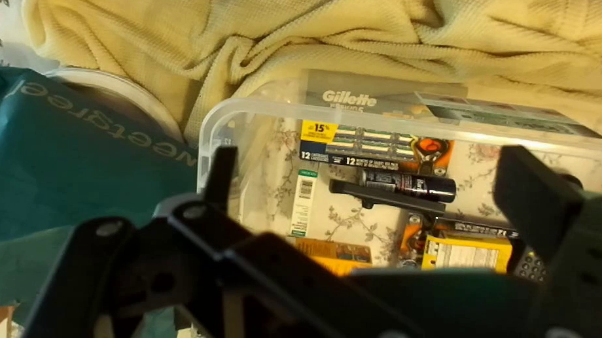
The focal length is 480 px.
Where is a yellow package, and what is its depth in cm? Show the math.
Position in the image: (455, 251)
Opposite edges: (425, 249), (511, 253)
Span in the image = √((511 − 425)² + (253 − 249)²) = 86 px
True span ≈ 11.7 cm
Depth = focal length × true span / span in the image = 480 × 11.7 / 86 = 65.3 cm
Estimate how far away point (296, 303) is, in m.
0.08
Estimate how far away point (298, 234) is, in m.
0.70
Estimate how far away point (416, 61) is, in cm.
57.0
